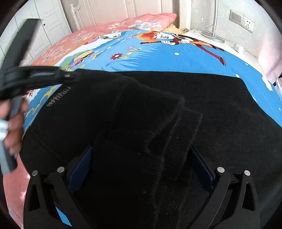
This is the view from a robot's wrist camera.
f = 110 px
distance the blue cartoon bedsheet at [158, 58] to the surface at [105, 163]: 9 inches
range to the blue cartoon bedsheet at [158, 58]: 9 inches
closer: the surface at [157, 61] or the surface at [68, 157]: The surface at [68, 157]
further back: the surface at [66, 80] or the surface at [149, 107]: The surface at [66, 80]
camera range to the surface at [105, 163]: 3 inches
